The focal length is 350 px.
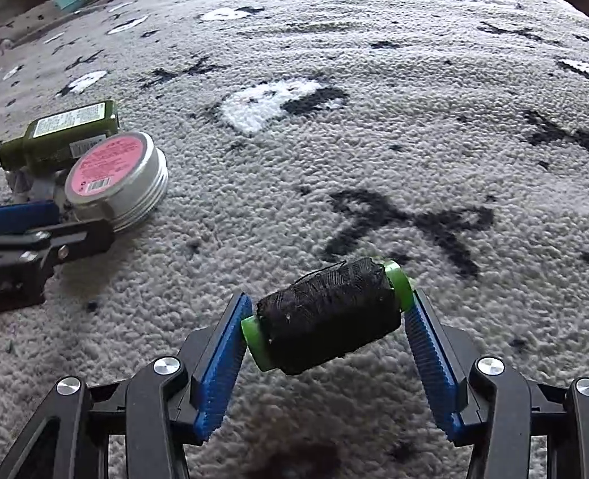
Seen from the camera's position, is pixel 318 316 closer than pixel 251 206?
Yes

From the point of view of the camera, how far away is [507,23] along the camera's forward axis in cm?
31.6

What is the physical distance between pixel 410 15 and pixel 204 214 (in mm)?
359

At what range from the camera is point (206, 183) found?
0.651 ft

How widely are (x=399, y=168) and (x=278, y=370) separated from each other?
123 millimetres

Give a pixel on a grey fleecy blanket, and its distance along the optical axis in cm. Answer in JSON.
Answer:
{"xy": [439, 124], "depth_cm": 20.7}

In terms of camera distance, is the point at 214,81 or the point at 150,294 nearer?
the point at 150,294

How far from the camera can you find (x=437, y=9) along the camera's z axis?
0.352 metres

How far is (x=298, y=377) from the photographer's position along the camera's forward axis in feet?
0.396

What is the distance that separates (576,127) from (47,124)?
15.88 inches

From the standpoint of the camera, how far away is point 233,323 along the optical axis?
0.323 ft

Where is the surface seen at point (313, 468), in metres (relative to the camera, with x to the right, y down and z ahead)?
(0.005, 0.076, 0.098)

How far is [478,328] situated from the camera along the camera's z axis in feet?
0.397

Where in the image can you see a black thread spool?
[329,316]

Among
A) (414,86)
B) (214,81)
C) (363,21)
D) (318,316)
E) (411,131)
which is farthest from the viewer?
(363,21)

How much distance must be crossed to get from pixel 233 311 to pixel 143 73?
13.24 inches

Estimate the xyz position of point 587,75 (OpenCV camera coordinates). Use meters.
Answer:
(0.293, -0.161, 0.229)

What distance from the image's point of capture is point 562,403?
2.27 inches

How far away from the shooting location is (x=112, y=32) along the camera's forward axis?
1.663ft
